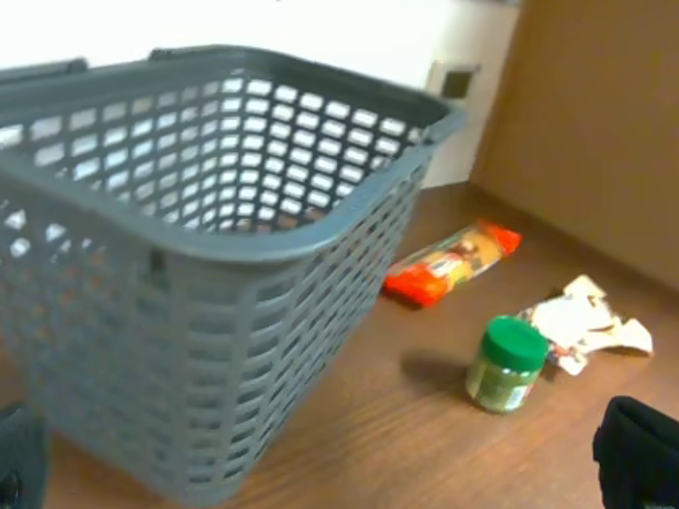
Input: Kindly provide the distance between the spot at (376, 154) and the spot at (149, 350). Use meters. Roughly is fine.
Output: 0.38 m
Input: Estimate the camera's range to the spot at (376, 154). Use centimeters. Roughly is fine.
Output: 62 cm
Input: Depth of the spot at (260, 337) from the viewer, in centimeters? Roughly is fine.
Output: 30 cm
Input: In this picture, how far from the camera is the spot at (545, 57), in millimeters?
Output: 1001 mm
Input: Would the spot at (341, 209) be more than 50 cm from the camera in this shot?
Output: no
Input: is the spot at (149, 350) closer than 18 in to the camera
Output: yes
